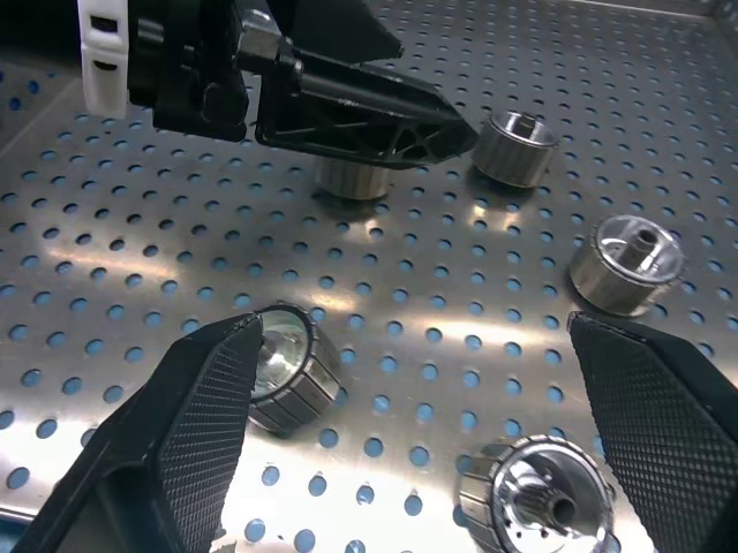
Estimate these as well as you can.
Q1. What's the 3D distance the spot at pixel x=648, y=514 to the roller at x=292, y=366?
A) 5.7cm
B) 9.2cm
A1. B

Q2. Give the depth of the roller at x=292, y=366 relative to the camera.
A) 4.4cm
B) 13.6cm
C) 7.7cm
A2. B

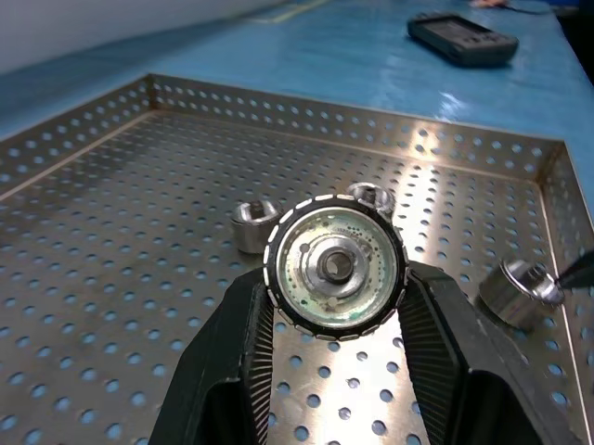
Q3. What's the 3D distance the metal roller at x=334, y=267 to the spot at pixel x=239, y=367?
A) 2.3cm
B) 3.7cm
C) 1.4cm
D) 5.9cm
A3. B

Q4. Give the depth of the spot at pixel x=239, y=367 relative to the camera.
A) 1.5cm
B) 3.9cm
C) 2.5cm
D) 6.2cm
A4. D

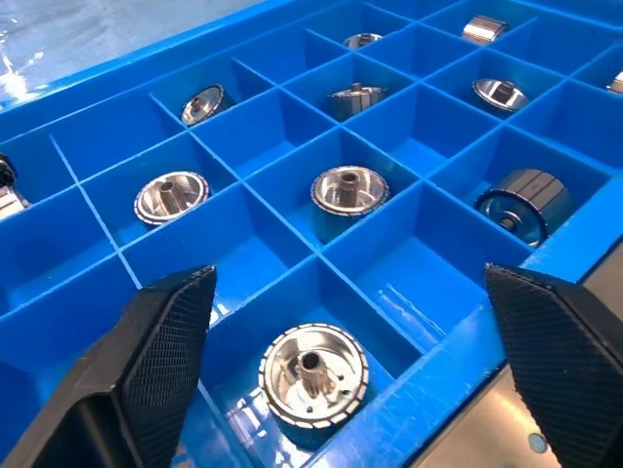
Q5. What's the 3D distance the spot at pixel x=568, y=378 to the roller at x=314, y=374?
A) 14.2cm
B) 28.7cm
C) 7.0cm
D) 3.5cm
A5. C

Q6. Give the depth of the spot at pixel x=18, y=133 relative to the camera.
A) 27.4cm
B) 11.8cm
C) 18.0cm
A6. C

